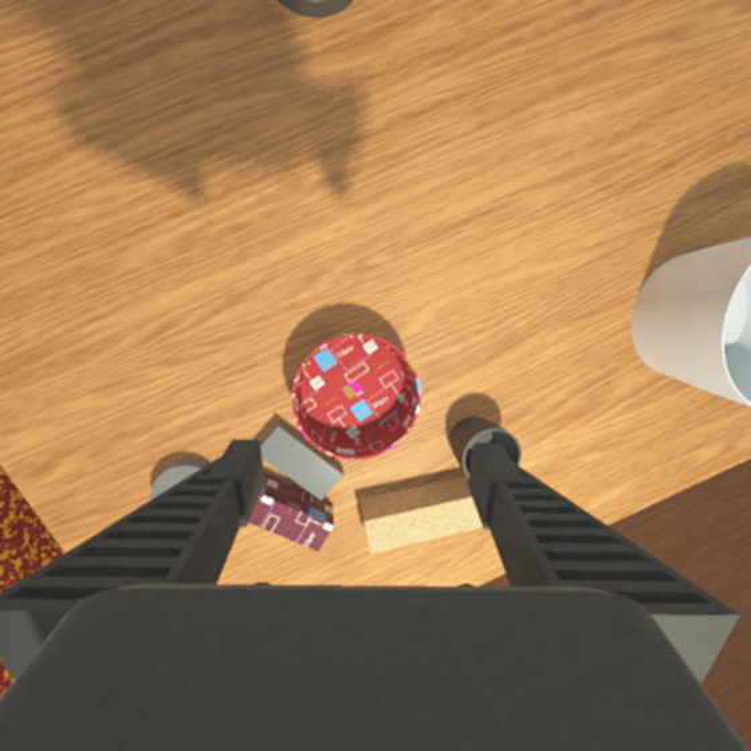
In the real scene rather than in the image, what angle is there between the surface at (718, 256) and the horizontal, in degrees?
82

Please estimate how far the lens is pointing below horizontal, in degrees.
76

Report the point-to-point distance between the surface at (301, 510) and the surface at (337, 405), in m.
0.100

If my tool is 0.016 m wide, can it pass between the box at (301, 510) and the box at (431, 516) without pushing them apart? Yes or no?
Yes.

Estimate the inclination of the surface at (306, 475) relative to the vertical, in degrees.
90

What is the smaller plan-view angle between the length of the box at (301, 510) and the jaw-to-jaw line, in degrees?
29

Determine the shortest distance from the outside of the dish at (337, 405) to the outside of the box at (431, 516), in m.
0.063

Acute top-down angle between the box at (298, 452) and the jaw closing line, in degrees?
41

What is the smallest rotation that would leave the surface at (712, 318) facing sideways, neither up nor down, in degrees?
5

